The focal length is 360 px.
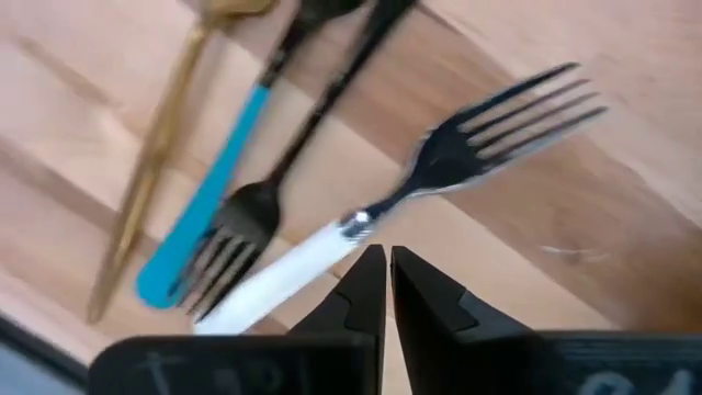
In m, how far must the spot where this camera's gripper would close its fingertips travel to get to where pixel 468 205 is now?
0.041

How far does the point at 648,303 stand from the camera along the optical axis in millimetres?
135

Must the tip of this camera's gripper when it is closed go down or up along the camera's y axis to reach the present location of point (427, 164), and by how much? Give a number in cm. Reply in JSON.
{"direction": "up", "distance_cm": 3.0}

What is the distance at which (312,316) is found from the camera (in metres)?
0.063

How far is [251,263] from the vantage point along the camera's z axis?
15.2 cm

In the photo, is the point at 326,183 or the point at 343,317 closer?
the point at 343,317

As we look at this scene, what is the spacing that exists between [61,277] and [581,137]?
9.27 inches

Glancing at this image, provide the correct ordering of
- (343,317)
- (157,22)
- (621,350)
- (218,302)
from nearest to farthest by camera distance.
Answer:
(621,350)
(343,317)
(157,22)
(218,302)

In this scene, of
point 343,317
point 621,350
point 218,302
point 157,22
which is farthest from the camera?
point 218,302

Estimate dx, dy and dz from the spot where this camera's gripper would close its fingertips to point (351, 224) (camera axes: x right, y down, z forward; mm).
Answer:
(-13, -8, 31)

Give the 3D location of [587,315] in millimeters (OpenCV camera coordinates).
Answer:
(92, 48, 141)

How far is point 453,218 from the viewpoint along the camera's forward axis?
5.31 inches

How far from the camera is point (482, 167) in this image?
12.5 cm

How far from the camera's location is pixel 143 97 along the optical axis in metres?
0.135

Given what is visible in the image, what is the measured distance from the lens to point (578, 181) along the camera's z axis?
0.406 ft

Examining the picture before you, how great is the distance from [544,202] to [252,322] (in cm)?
13.3

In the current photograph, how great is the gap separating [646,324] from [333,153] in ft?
0.458

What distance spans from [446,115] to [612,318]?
0.105 m

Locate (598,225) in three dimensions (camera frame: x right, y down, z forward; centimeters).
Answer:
(8.7, 1.1, 12.8)

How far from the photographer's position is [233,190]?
0.470ft

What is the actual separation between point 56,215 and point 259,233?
0.323 feet

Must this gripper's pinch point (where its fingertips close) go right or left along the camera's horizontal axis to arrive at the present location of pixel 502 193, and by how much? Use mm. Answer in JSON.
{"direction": "right", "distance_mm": 42}

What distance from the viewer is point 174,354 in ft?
0.113

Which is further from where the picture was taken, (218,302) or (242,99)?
(218,302)

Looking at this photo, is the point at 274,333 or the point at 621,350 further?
the point at 274,333

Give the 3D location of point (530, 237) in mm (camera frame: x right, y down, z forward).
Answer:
(65, 15, 133)

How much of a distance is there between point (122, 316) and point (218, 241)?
0.253 feet
